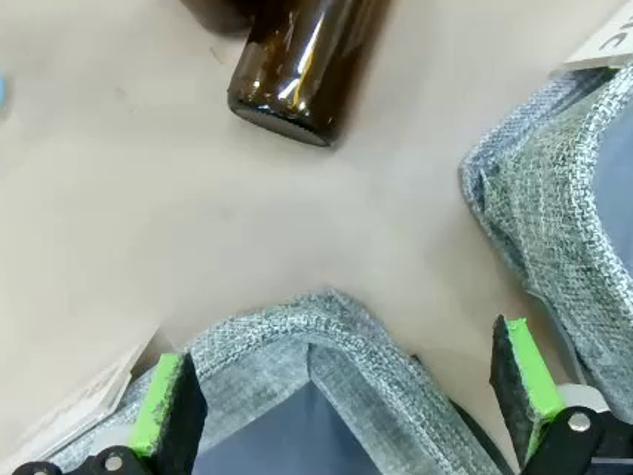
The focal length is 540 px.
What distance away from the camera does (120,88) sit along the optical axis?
0.276 metres

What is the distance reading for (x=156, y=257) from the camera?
0.877ft

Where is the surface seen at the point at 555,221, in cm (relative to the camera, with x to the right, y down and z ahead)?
(6.5, -0.4, 13.7)

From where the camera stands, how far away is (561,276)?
0.146 metres

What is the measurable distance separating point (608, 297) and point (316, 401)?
0.506 feet

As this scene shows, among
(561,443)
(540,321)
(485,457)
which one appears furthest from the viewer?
(540,321)

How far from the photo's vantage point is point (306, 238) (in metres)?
0.255

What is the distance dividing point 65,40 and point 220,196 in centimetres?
14.3

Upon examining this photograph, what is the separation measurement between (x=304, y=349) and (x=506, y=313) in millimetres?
94

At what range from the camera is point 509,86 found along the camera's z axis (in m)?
0.242

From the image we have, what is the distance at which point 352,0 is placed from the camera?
21.2cm

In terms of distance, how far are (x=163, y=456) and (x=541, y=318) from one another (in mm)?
189

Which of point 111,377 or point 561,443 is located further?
point 111,377

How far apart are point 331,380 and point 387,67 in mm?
151

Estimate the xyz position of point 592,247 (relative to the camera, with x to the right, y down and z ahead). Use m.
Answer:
(0.068, 0.003, 0.121)

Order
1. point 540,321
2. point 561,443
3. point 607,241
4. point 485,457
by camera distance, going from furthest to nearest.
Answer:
point 540,321 > point 485,457 > point 607,241 > point 561,443

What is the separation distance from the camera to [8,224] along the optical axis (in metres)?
0.285

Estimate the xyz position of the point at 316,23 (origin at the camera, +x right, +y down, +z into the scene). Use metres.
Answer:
(0.000, -0.088, 0.209)

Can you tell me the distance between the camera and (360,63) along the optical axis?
22.3 centimetres

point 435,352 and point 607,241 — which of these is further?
point 435,352

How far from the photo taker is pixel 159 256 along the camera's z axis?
267 millimetres

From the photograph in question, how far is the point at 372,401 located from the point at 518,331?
4.73 inches

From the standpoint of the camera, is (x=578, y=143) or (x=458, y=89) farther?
(x=458, y=89)
